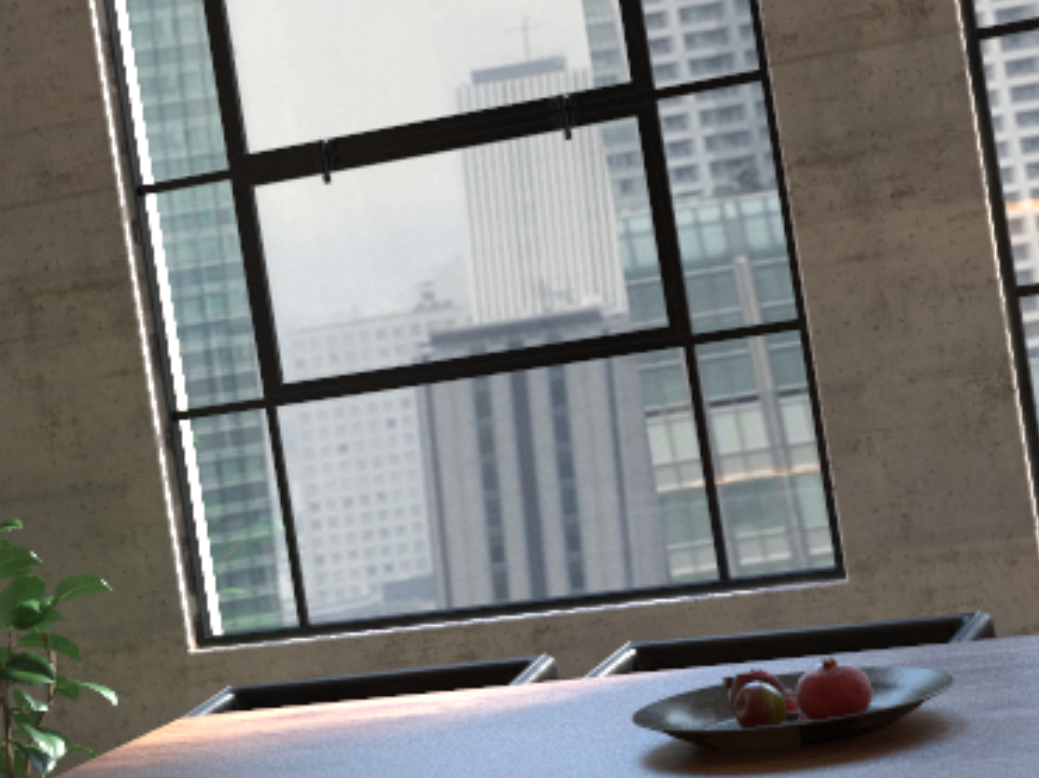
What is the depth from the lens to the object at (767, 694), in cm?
344.8
